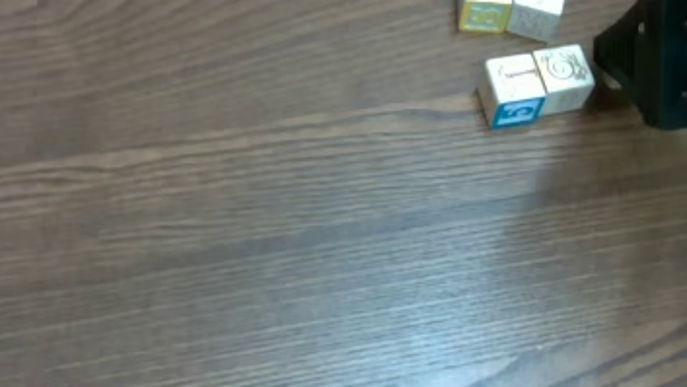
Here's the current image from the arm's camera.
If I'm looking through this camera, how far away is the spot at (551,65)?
about 14.3 in

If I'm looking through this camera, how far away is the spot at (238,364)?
about 13.0 in

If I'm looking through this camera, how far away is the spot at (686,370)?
about 12.6 in

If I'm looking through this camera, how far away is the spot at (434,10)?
about 16.5 in

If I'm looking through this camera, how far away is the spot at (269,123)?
about 15.2 in

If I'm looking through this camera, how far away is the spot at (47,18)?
about 16.5 in

